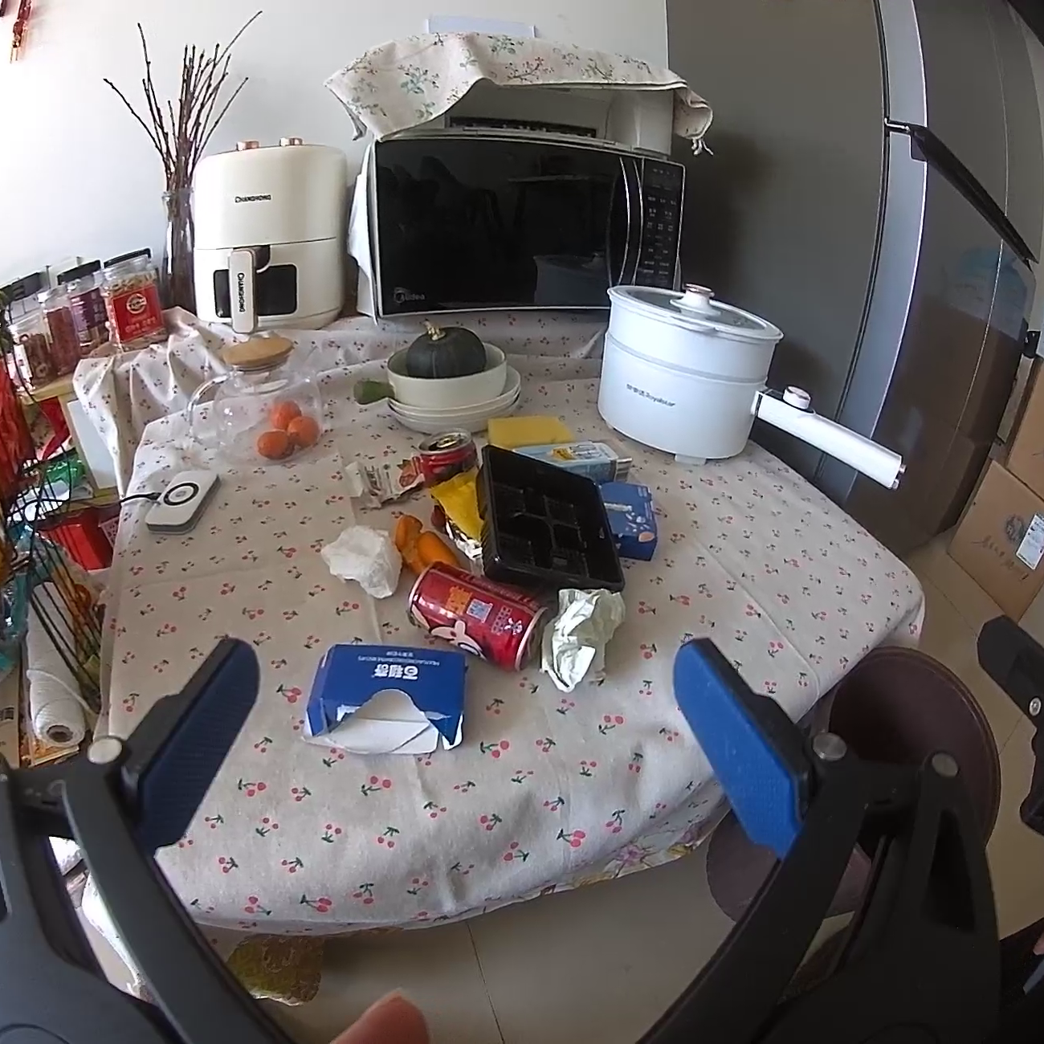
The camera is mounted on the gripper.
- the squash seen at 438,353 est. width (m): 0.098
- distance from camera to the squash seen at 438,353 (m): 0.571
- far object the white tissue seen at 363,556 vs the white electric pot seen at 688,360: white electric pot
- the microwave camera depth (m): 0.559
